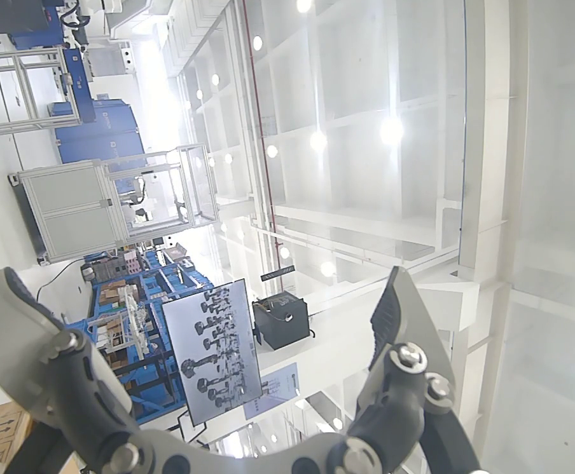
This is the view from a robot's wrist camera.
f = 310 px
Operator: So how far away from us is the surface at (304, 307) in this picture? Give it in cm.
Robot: 341.9 centimetres
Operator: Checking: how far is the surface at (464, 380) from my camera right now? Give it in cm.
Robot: 485.9 centimetres
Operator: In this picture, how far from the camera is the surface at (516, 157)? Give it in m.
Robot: 4.005 metres
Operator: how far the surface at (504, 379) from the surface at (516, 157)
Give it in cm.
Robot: 333.1 centimetres
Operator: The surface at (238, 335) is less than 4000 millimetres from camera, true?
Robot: Yes
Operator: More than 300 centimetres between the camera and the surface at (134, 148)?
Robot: Yes
